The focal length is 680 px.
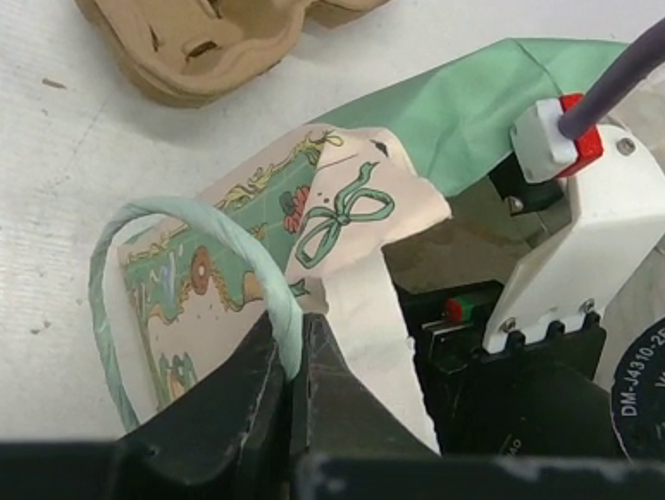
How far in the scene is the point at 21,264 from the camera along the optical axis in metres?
0.34

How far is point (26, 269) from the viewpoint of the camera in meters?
0.34

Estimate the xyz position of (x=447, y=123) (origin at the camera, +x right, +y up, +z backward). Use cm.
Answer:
(3.0, 3.3, -17.9)

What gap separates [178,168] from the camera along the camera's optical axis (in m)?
0.39

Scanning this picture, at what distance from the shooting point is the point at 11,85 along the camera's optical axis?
349mm

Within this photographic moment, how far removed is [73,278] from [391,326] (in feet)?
0.77

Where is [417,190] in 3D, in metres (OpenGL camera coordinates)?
(0.019, 0.014, -0.156)

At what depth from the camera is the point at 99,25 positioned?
12.70 inches

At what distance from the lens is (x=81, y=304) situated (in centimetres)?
35.0

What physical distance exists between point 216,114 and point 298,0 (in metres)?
0.08

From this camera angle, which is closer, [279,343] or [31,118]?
[279,343]

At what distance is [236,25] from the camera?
38.5 cm

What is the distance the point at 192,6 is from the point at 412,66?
17.1 centimetres

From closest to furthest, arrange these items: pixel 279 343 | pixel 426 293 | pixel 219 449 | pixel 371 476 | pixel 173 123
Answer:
pixel 371 476 < pixel 219 449 < pixel 279 343 < pixel 426 293 < pixel 173 123

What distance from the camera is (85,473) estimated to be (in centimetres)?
3.3

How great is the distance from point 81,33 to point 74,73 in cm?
2.4

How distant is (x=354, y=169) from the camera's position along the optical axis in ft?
0.54

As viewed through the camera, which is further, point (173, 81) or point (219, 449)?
point (173, 81)

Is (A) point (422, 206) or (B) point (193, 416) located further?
(A) point (422, 206)

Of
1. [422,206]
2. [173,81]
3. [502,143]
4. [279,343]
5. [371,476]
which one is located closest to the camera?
[371,476]

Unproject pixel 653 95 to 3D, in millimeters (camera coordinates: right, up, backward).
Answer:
(105, 50, -222)

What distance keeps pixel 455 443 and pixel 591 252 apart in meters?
0.07

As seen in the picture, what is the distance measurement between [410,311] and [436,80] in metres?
0.07
